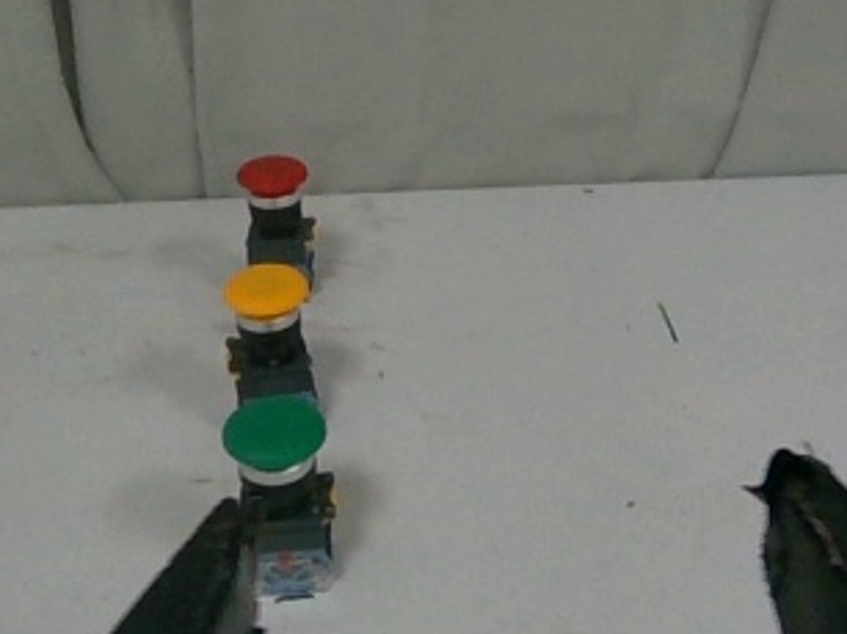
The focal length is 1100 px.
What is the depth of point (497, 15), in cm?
63.9
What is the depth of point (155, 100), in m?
0.668
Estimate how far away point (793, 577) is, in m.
0.092
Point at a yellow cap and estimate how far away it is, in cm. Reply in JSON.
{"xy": [266, 290], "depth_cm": 48.8}
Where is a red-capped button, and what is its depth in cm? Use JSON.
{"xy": [271, 175], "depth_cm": 58.1}
